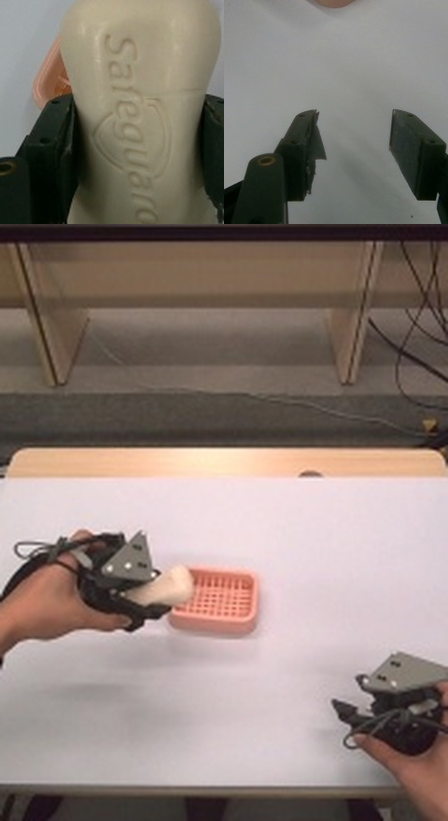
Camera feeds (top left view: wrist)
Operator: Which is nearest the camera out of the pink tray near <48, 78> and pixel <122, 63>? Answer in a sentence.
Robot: Of pixel <122, 63> and the pink tray near <48, 78>, the one nearer the lens is pixel <122, 63>.
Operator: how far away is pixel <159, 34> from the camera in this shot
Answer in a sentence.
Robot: Pixel <159, 34> has a depth from the camera of 78 millimeters.
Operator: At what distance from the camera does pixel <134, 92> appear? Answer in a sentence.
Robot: The camera sees pixel <134, 92> at a depth of 81 millimeters.
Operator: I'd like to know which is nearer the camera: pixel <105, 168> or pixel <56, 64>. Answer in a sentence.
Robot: In the depth comparison of pixel <105, 168> and pixel <56, 64>, the closer one is pixel <105, 168>.
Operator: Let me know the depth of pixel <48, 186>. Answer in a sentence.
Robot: The distance from the camera to pixel <48, 186> is 73 millimeters.
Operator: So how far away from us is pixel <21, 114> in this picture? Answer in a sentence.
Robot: The image puts pixel <21, 114> at a depth of 229 millimeters.
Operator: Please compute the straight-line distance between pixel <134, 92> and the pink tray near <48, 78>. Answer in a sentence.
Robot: A straight line from pixel <134, 92> to the pink tray near <48, 78> would be 124 millimeters long.
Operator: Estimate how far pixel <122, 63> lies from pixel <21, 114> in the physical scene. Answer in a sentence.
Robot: Pixel <21, 114> and pixel <122, 63> sit about 166 millimeters from each other.
